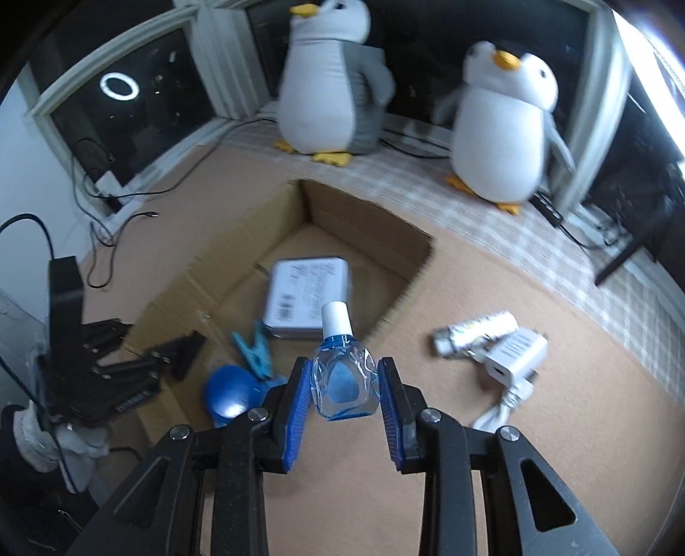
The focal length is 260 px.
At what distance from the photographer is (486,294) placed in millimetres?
232

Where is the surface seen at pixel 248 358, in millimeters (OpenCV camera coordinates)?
(-82, 53, 213)

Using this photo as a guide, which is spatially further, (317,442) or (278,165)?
(278,165)

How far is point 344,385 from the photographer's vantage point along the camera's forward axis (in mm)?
113

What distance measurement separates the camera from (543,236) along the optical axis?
25.9cm

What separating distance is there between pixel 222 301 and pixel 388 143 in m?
0.348

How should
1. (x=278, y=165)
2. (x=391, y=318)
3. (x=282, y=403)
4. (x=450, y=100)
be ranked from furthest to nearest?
1. (x=278, y=165)
2. (x=450, y=100)
3. (x=391, y=318)
4. (x=282, y=403)

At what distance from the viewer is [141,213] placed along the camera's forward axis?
37.7 centimetres

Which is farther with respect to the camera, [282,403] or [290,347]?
[290,347]

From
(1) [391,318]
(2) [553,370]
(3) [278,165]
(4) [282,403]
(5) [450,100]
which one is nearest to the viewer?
(4) [282,403]

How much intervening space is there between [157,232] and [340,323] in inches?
15.86

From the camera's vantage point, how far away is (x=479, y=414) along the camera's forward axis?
18.2 centimetres

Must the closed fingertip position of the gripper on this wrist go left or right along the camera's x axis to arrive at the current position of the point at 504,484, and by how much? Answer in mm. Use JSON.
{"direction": "right", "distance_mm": 41}

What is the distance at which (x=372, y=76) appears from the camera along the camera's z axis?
25.7 centimetres

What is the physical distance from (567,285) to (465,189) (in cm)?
17.8

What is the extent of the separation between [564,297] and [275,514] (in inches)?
14.07

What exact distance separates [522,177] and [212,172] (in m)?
0.493

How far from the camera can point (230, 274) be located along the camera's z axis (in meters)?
0.257

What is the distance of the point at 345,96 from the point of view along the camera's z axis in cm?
28.1

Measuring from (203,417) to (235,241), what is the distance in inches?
6.81

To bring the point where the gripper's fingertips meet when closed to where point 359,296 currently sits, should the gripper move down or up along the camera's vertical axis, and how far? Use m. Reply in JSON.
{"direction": "up", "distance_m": 0.037}

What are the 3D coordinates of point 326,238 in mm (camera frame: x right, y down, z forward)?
(-19, -64, 280)

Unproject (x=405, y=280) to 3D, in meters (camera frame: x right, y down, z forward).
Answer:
(0.057, -0.015, 0.242)

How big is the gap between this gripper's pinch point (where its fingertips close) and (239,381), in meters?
0.110

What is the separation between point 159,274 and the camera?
304mm

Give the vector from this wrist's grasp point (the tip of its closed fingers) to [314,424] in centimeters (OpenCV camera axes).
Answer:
(-2.5, 6.7, 6.8)

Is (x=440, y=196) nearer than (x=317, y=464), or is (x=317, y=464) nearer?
(x=317, y=464)
